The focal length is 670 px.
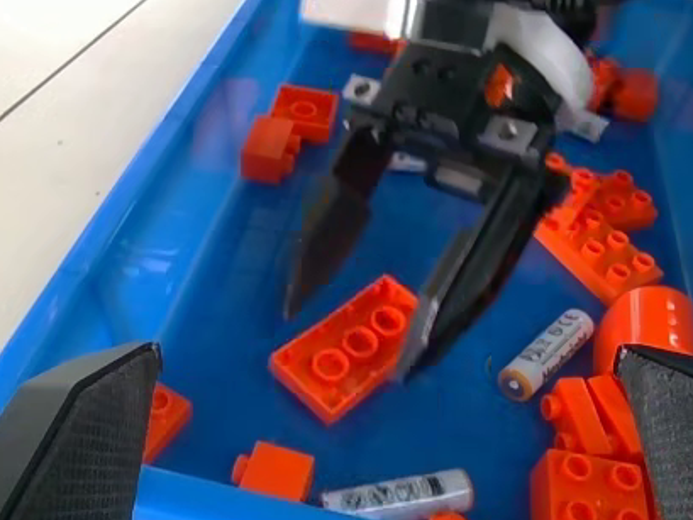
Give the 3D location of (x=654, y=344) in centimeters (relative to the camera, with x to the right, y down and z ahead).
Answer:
(9.9, 2.8, 21.5)

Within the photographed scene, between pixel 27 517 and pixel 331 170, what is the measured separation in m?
0.186

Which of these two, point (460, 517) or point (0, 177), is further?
point (0, 177)

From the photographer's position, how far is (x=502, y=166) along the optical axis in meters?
0.208

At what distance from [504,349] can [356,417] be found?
63mm

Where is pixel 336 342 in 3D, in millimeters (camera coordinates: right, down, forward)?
(-3, 28, 223)

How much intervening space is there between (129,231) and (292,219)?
0.097 m

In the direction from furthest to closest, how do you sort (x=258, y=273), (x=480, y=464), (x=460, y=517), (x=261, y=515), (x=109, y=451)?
(x=258, y=273), (x=480, y=464), (x=460, y=517), (x=261, y=515), (x=109, y=451)

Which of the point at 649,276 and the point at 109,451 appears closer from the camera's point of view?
the point at 109,451

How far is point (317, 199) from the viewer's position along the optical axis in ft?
0.772

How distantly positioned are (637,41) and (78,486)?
0.388 m

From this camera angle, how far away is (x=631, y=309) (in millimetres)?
229

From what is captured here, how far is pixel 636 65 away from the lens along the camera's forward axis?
381mm

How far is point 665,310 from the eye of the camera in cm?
22.4

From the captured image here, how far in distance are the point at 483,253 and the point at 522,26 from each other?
69 mm

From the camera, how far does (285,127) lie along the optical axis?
29.8cm

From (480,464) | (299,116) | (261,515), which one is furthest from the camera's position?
(299,116)

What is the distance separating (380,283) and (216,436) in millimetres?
79

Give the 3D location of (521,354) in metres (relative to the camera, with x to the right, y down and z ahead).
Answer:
(0.060, 0.033, 0.228)

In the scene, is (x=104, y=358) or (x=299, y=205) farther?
(x=299, y=205)

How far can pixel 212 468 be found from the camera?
7.70 inches

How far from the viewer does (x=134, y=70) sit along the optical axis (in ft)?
1.157

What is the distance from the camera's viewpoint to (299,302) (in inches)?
8.95
